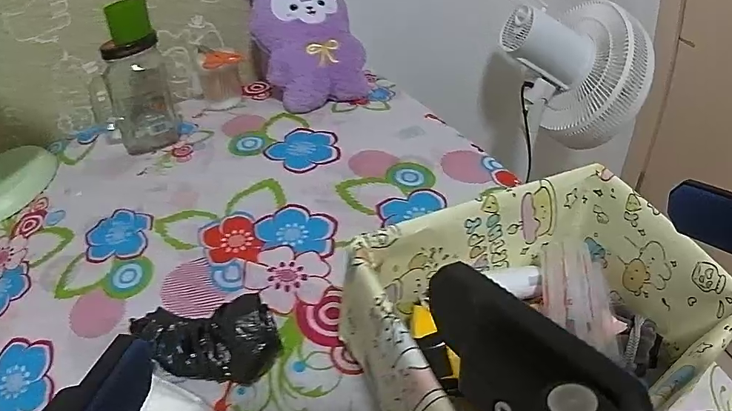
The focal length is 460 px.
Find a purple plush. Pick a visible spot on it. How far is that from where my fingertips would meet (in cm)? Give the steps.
Where the fingertips would meet: pixel (328, 330), depth ≈ 13.1 cm
Purple plush: pixel (314, 38), depth ≈ 55.5 cm
Forward = object depth - fingertip depth = 55.5 - 13.1 = 42.4 cm
Right of the fingertips ≈ -1.9 cm
Down from the fingertips ≈ -25.7 cm
Straight-line distance = √(forward² + right² + down²) = √(42.4² + (-1.9)² + (-25.7)²) = 49.6 cm
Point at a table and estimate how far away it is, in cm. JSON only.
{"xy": [250, 176], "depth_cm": 47.3}
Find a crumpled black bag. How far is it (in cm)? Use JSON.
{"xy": [214, 343], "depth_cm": 27.7}
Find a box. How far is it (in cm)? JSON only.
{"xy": [687, 278], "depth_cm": 21.2}
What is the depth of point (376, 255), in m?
0.24
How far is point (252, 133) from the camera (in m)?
0.55
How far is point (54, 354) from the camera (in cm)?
30.1
